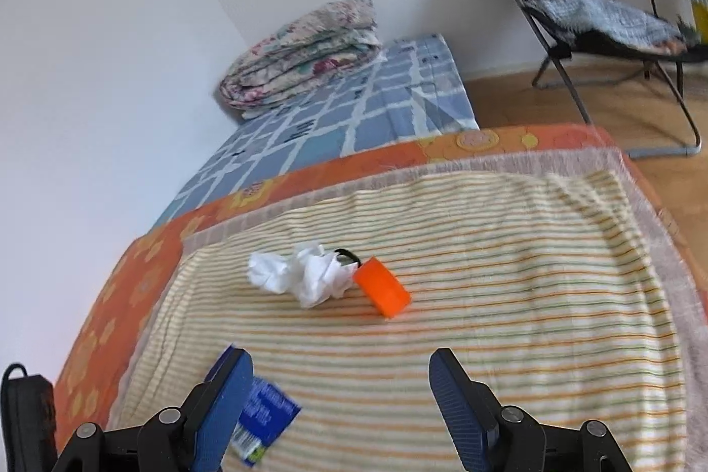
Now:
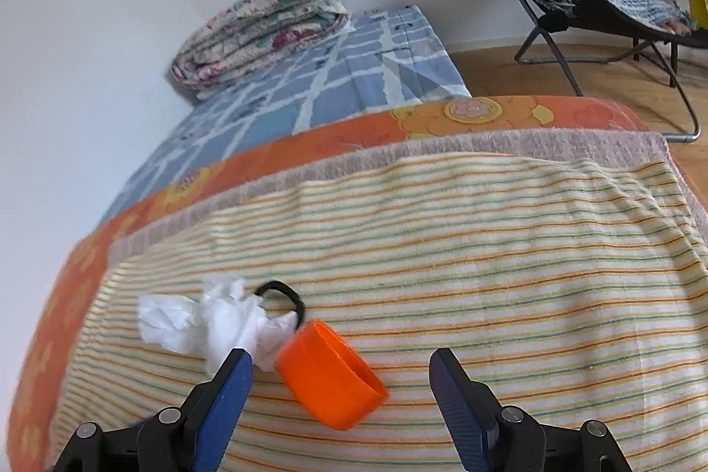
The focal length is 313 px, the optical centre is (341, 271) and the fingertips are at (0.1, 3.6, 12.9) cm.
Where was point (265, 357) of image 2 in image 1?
[337, 290]
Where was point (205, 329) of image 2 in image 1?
[301, 272]
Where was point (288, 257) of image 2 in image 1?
[348, 237]
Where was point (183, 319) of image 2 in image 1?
[282, 268]
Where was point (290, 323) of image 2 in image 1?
[354, 269]
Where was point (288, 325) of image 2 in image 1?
[353, 269]
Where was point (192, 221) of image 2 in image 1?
[269, 217]
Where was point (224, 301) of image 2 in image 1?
[313, 255]
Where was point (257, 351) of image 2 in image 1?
[334, 284]
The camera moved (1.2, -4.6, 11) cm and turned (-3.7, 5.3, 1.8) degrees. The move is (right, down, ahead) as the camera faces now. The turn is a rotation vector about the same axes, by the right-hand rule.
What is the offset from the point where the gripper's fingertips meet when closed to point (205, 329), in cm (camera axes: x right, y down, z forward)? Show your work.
Same point in image 1: (301, 272)
Lens distortion: small
Without the rotation = (301, 272) rotated by (3.7, -5.3, -1.8) degrees = (271, 253)
Disparity in y = 253 - 329 = -76 px
Pixels from centre = 253 - 271 = -18 px
Depth = (focal length * move down - pixels from centre * move ahead) / disparity = (313 * (-4.6) - (-18) * 11) / (-76) = (-1439.8 - (-198)) / (-76) = -1241.8 / (-76) = 16.3 cm
Right of the camera ≈ -7.6 cm
Down from the camera ≈ 3.3 cm
From the fingertips = (right, down, depth) - fingertips = (-7.6, 3.3, 16.3) - (0.1, 3.6, 12.9) = (-7.7, -0.3, 3.4) cm
If I closed now, would that point be between the fingertips? no
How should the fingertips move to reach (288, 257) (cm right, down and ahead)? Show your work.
Same point in image 1: (348, 237)
Lens distortion: small
Without the rotation = (348, 237) rotated by (3.7, -5.3, -1.8) degrees = (318, 217)
Disparity in y = 217 - 257 = -40 px
Pixels from centre = 217 - 271 = -54 px
Depth = (focal length * move down - pixels from centre * move ahead) / disparity = (313 * (-4.6) - (-54) * 11) / (-40) = (-1439.8 - (-594)) / (-40) = -845.8 / (-40) = 21.1 cm
Right of the camera = (x - centre x) * depth / focal length = (288 - 341) * 21.1 / 313 = -3.6 cm
Down from the camera = (y - centre y) * depth / focal length = (257 - 271) * 21.1 / 313 = -0.9 cm
From the fingertips = (right, down, depth) - fingertips = (-3.6, -0.9, 21.1) - (0.1, 3.6, 12.9) = (-3.7, -4.5, 8.2) cm
If I closed now, would that point be between the fingertips? no
